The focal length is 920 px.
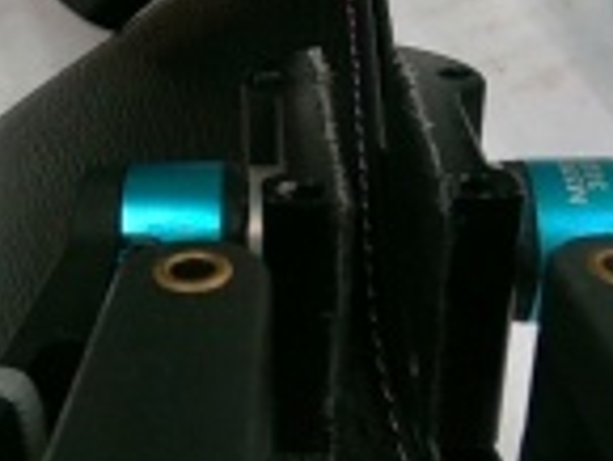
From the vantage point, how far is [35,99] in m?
0.18

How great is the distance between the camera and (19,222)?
16.2 centimetres

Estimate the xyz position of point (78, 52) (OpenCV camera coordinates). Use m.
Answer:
(-0.054, -0.042, 0.216)

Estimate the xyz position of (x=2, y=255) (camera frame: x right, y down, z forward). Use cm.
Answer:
(-5.4, 0.4, 16.2)

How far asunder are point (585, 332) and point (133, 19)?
0.12m

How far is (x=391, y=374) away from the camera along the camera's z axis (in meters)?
0.09

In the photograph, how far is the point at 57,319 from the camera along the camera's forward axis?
0.254 ft

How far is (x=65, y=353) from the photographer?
2.99 inches

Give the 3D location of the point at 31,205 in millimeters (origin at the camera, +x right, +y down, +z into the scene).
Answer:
(-48, -5, 160)

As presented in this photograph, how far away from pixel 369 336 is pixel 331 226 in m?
0.02

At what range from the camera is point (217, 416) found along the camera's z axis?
0.06 m

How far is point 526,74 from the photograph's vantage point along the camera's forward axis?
23.4 centimetres

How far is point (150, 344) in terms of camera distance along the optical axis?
65mm

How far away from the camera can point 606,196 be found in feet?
0.28
